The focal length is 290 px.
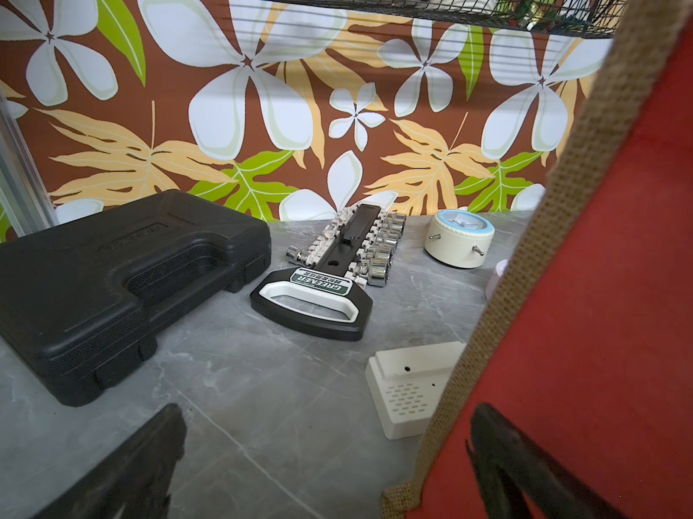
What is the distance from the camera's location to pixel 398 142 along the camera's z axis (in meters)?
0.521

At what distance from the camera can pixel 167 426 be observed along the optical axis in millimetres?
83

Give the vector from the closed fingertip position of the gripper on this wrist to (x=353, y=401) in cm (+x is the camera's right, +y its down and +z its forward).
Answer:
(1.2, 6.1, 14.8)

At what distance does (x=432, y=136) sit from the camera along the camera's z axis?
0.533m

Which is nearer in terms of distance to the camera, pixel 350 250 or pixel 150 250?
pixel 150 250

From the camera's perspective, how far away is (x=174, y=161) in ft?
1.415

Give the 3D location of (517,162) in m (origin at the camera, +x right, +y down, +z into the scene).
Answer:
(0.344, -0.184, 0.615)

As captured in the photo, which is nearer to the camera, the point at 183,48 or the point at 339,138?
the point at 183,48

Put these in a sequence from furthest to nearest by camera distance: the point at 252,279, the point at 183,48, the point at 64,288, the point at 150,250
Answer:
the point at 183,48, the point at 252,279, the point at 150,250, the point at 64,288

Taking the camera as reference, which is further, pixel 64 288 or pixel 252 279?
pixel 252 279

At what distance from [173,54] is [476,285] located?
1.611 feet

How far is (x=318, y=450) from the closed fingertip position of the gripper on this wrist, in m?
0.139

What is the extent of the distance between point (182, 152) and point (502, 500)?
0.502 m

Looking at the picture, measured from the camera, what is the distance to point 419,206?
1.972 feet

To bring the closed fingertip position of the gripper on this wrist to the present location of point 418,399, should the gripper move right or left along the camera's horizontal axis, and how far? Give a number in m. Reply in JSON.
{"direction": "right", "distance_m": 0.062}

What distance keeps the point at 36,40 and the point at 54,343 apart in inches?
14.84

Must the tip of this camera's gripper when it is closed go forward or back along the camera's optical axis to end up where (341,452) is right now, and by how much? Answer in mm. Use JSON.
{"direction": "forward", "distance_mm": 114}

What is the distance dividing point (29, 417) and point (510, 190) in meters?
0.772

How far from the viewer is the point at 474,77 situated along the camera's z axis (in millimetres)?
500

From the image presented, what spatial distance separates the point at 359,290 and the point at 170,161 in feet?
1.145

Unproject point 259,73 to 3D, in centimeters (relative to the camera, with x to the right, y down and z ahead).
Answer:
(-12.5, -25.0, 40.7)

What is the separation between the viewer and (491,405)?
0.095 m

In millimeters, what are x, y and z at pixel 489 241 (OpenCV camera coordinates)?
(191, -23, 408)

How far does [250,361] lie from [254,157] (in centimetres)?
32.2

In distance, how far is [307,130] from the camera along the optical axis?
1.526 ft

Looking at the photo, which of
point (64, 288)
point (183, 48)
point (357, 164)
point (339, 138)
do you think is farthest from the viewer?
point (357, 164)

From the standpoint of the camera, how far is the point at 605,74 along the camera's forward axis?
6.8 cm
